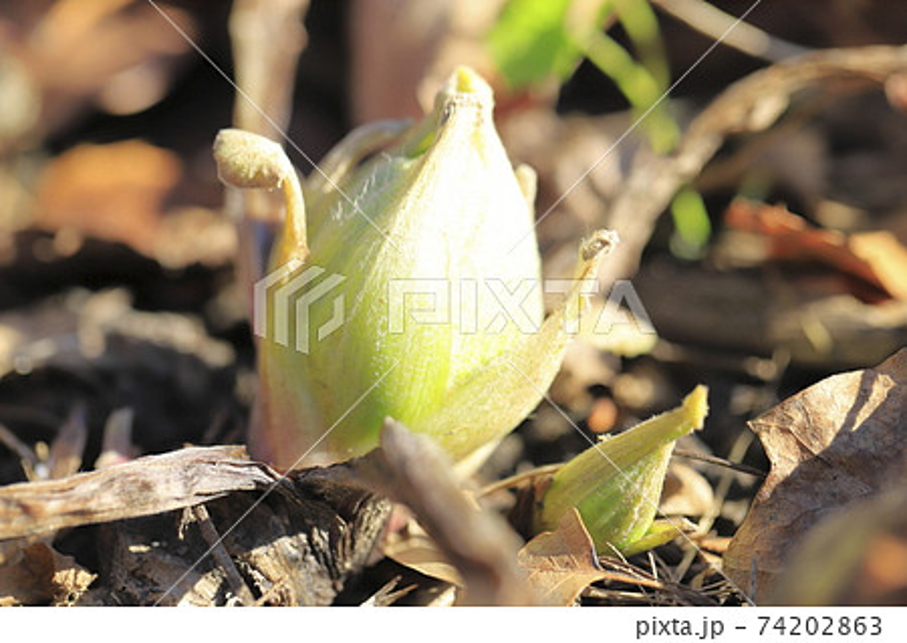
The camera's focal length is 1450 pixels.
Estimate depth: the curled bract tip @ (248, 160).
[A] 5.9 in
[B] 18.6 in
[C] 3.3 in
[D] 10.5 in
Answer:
A
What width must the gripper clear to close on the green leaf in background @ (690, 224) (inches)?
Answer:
0.2 in
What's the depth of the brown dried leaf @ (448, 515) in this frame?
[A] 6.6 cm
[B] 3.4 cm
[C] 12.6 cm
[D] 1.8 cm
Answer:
C
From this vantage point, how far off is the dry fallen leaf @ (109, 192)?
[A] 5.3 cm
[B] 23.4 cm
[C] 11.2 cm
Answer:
B
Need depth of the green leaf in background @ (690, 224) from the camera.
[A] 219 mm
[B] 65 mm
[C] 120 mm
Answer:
A
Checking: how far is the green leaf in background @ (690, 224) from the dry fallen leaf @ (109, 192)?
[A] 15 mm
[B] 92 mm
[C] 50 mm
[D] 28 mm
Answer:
B
